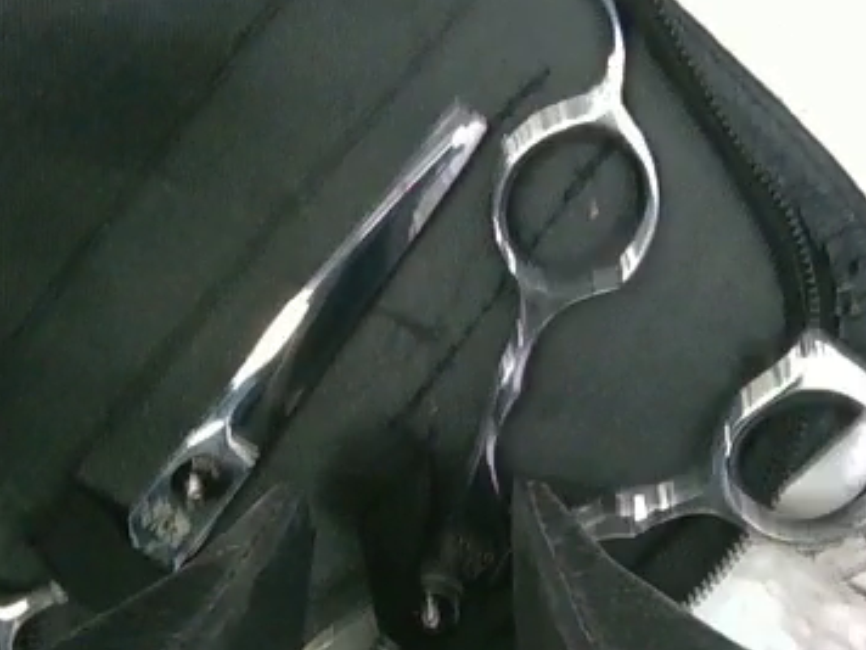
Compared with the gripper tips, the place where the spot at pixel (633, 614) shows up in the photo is lower.
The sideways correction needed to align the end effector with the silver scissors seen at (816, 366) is 6.0 cm right.
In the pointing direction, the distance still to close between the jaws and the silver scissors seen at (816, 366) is 1.0 cm.
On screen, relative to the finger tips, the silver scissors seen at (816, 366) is higher.
